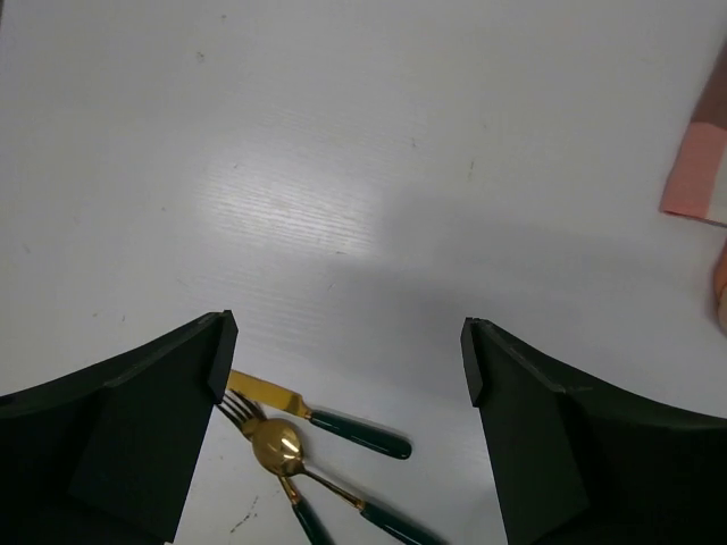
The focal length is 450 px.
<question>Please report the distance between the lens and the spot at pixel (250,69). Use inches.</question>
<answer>12.7 in from the camera.</answer>
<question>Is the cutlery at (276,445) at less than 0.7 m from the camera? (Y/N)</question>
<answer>Y</answer>
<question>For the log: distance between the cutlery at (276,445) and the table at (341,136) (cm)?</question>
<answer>Best guess: 23.9 cm.</answer>
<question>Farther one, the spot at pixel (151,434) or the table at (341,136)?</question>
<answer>The table at (341,136), it's more distant.</answer>
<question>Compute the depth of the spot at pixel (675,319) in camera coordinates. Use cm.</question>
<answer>Somewhere near 31.8 cm.</answer>
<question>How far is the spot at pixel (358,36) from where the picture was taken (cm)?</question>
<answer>I'd say 31.5 cm.</answer>
